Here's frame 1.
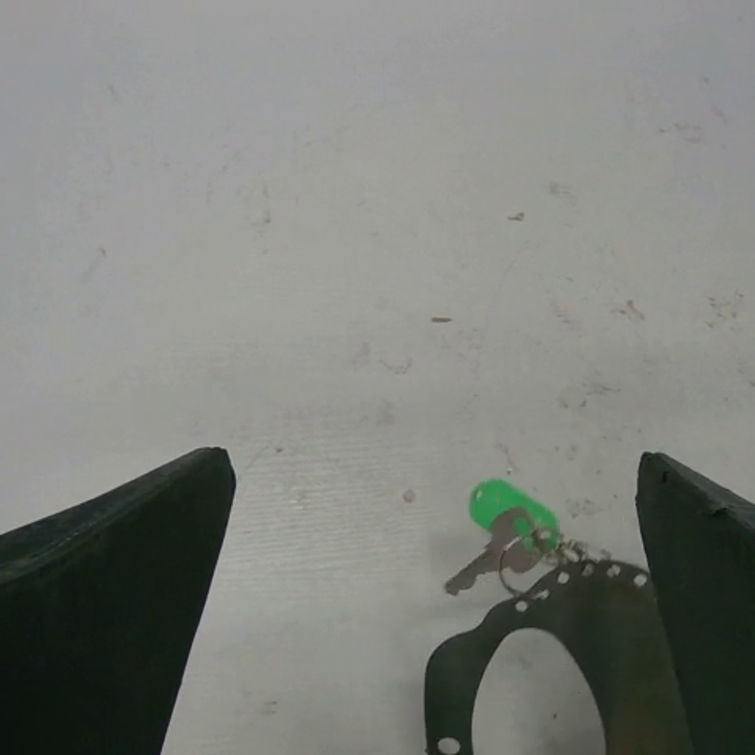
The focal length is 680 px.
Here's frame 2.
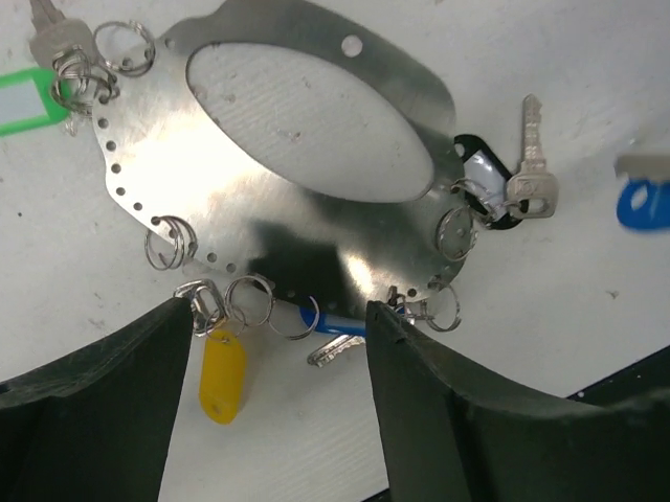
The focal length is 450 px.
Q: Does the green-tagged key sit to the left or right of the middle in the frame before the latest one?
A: Right.
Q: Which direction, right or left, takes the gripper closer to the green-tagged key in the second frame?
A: Left.
